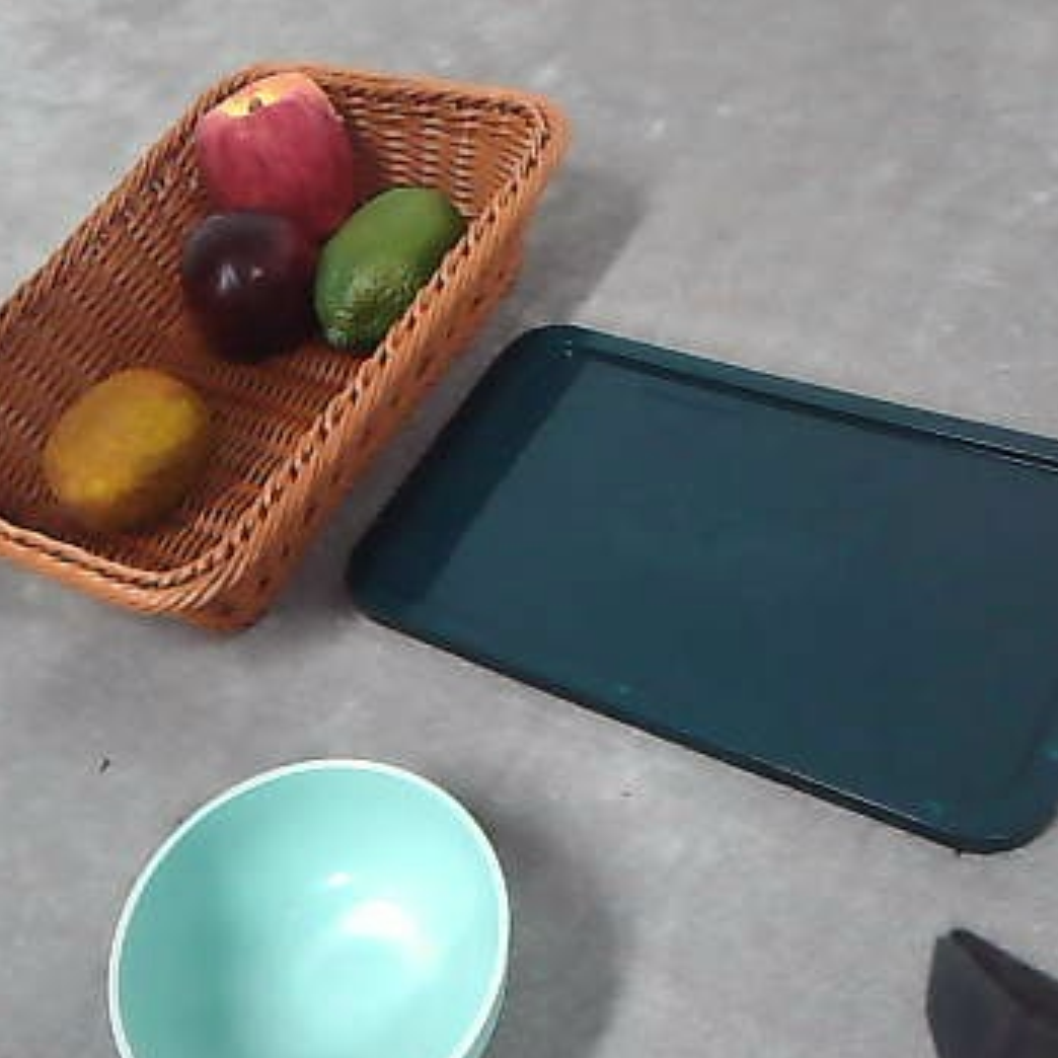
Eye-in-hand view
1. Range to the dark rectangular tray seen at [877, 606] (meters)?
Approx. 0.47 m
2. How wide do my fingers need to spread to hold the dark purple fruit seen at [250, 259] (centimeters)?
Approx. 5 cm
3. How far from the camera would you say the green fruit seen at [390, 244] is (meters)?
Approx. 0.56 m
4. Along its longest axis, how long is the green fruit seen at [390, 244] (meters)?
Approx. 0.08 m
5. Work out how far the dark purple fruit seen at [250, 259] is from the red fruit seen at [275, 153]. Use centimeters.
Approx. 6 cm
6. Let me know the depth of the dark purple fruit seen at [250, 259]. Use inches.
Approx. 22 in
